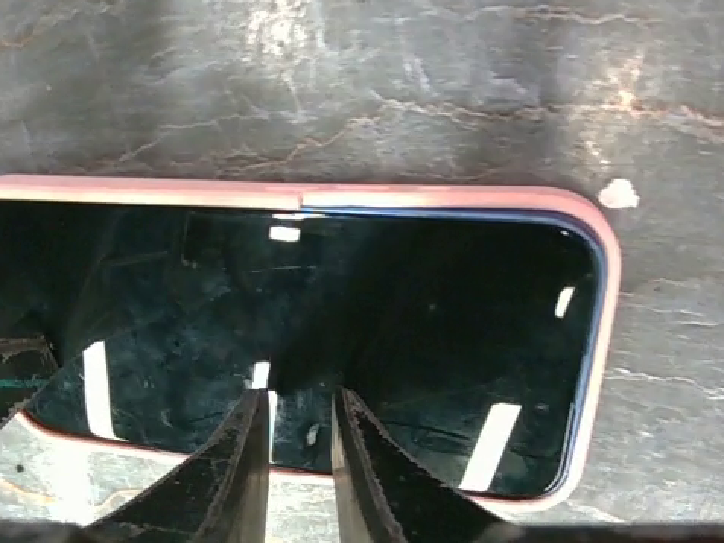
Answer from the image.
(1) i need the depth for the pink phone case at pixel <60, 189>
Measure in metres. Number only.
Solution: 0.149
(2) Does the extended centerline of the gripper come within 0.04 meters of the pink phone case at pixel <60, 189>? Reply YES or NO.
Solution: NO.
